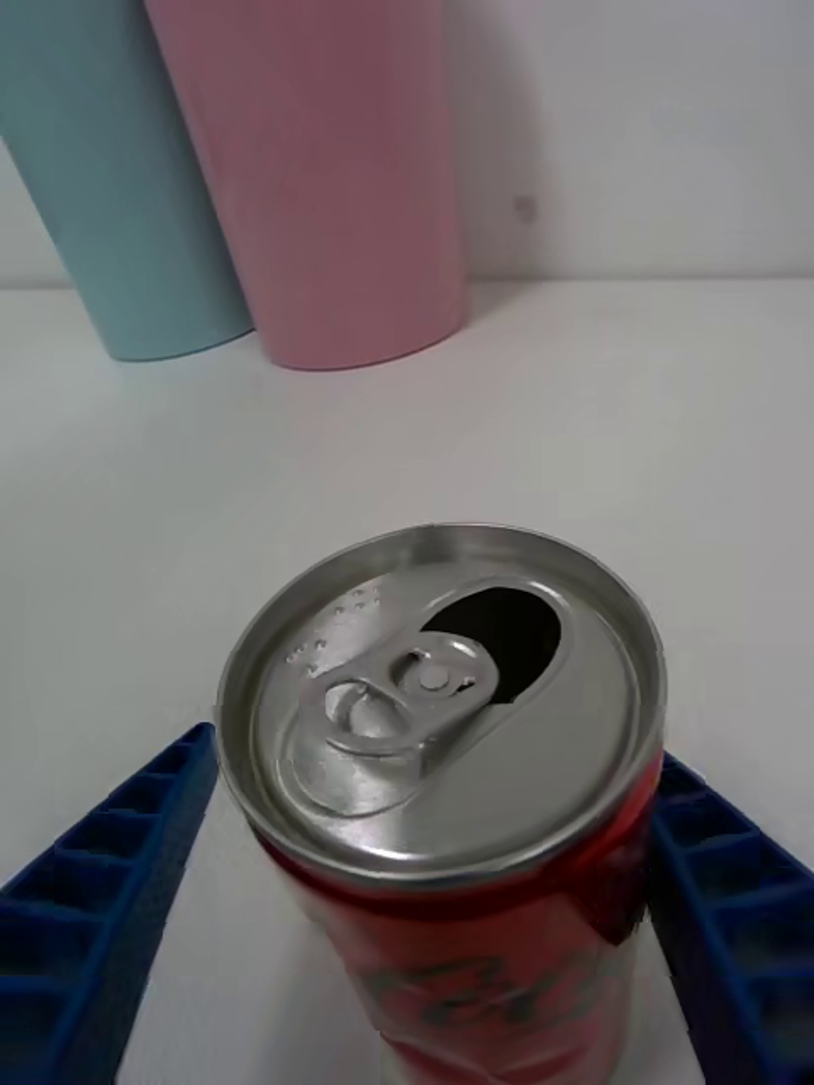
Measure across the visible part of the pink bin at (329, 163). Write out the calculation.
Real size: about 14.1 cm
Opposite edges: (210, 186), (452, 167)
Apparent size = sqrt((452 - 210)^2 + (186 - 167)^2) = 243 px
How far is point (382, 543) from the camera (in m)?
0.098
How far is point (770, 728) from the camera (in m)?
0.176
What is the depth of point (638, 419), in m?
0.310
